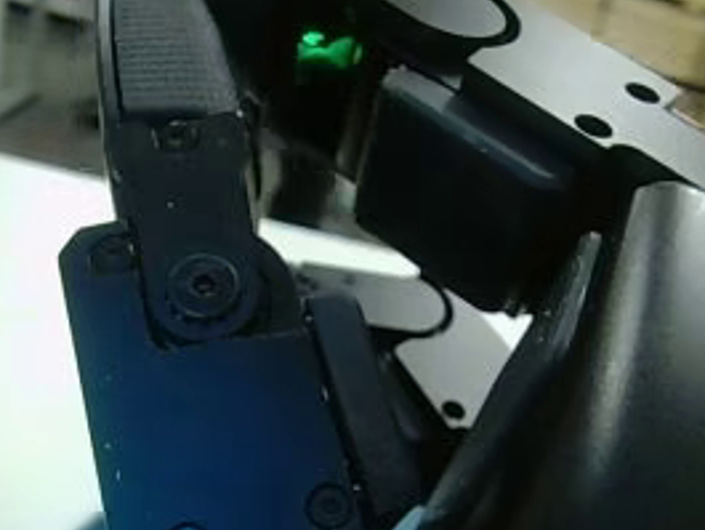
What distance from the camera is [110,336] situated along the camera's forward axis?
77mm

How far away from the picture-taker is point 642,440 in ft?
0.196

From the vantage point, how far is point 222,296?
3.04 inches

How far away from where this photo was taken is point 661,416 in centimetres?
6.1

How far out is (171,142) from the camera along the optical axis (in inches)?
3.22
